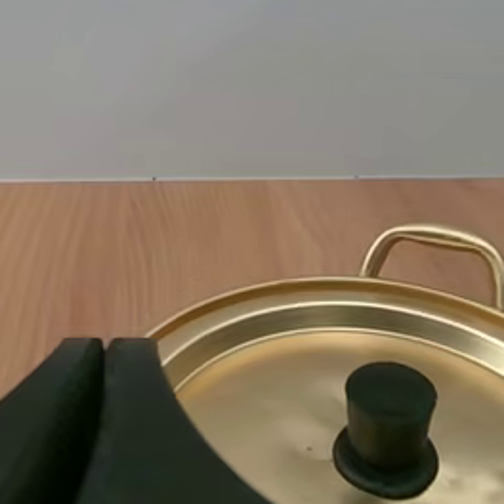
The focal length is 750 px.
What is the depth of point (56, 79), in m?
0.473
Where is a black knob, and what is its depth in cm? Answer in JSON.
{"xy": [386, 457], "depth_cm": 18.8}
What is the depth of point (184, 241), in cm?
43.9
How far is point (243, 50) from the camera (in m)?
0.466
